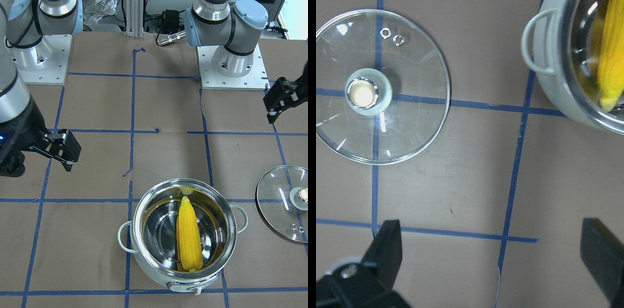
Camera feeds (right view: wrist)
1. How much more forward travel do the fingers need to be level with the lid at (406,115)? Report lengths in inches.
13.5in
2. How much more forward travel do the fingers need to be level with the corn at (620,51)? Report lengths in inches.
9.7in
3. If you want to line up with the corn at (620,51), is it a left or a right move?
right
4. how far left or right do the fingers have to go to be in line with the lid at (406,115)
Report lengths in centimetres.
12.1cm left
